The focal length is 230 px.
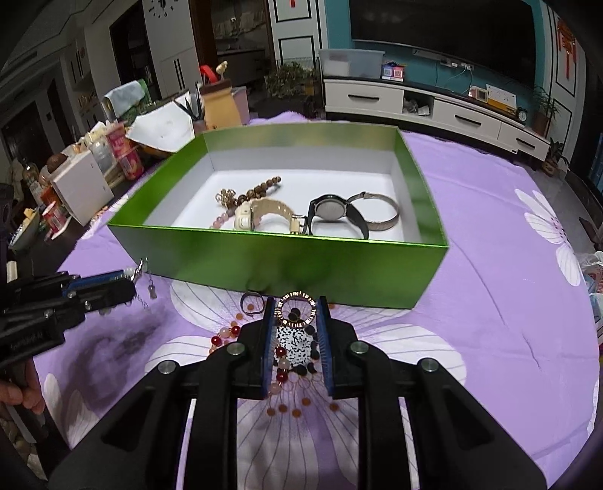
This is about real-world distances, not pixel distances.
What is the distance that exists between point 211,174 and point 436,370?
0.364 meters

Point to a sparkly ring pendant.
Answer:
(296, 307)

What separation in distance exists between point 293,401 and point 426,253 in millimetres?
125

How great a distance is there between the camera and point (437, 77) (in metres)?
1.269

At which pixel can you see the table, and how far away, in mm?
(490, 264), 179 mm

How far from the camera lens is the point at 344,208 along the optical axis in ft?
0.716

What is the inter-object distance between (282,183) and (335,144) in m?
0.086

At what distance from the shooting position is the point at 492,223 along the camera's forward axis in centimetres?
21.7

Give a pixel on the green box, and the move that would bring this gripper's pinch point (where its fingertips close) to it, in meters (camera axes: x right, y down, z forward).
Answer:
(285, 264), offset (-0.009, -0.024, 0.017)

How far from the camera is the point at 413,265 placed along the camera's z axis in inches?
4.92

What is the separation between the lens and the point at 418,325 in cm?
15.4

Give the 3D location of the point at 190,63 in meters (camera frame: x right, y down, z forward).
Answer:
(-1.184, -1.989, 1.746)

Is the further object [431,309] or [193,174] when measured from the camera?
[193,174]

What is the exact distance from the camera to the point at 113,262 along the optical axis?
0.755 feet

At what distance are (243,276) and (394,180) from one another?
0.710ft

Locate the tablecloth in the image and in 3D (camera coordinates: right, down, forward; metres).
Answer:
(470,302), at (0.151, 0.050, 0.158)

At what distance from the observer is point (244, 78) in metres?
2.687

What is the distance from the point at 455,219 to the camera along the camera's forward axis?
228 mm

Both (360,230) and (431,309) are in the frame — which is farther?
(360,230)

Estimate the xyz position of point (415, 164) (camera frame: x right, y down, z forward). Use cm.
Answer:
(10.2, -7.1, 17.5)

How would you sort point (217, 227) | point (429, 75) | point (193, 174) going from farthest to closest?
point (429, 75), point (193, 174), point (217, 227)
